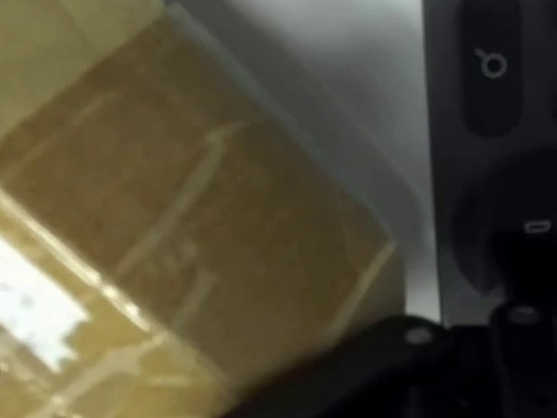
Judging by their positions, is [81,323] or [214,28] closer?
[81,323]

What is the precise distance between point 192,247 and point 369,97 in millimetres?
72

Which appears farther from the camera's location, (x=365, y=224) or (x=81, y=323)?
(x=365, y=224)

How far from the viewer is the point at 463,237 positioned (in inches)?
6.70

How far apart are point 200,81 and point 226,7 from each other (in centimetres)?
5.2

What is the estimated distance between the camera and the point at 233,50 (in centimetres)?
16.6

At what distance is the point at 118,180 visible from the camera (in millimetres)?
106

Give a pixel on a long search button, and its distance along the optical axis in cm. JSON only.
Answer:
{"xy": [492, 62], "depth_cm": 15.4}

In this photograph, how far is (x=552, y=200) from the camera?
16.3 centimetres

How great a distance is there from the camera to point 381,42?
161 mm

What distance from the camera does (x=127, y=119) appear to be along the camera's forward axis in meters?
0.110

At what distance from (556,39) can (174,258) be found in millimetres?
94

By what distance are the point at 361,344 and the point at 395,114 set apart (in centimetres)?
6.6

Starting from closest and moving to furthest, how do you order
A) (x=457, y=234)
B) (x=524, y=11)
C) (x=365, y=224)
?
1. (x=365, y=224)
2. (x=524, y=11)
3. (x=457, y=234)

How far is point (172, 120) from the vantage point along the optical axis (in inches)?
4.46

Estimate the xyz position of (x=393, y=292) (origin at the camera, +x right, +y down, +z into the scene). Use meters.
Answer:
(0.020, 0.015, 0.129)

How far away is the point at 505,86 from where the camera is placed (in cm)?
15.5

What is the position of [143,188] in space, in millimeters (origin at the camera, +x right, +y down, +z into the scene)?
(-18, -3, 108)
